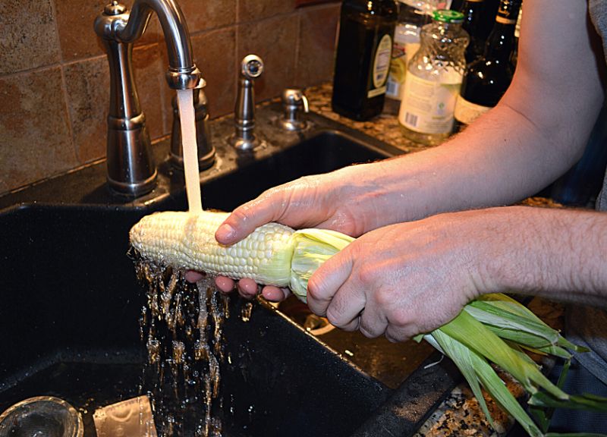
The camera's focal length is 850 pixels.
* **the spot at (491, 160) z-depth:** 923 mm
* **larger camera distance the glass bottle near (435, 80) or the corn on the cob near (241, 256):** the glass bottle
* **camera depth of the spot at (74, 163):** 1022 mm
* **depth to the green husk leaf near (499, 353):** 761 mm
* **camera depth of the spot at (363, 61):** 1157 mm
* **3D dist the green husk leaf near (499, 353) to the glass bottle near (435, 80):** 473 mm
* **depth at the spot at (90, 363):** 1029 mm
* **the spot at (363, 61) to the corn on the cob near (241, 256) straight line:** 420 mm
